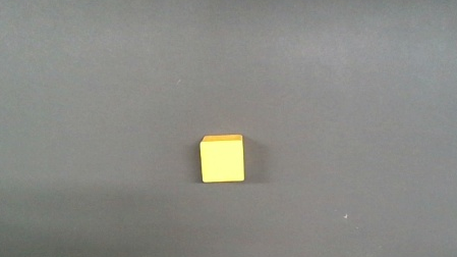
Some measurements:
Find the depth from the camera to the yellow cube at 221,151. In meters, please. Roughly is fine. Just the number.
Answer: 0.47
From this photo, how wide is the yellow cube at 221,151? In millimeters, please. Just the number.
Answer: 51
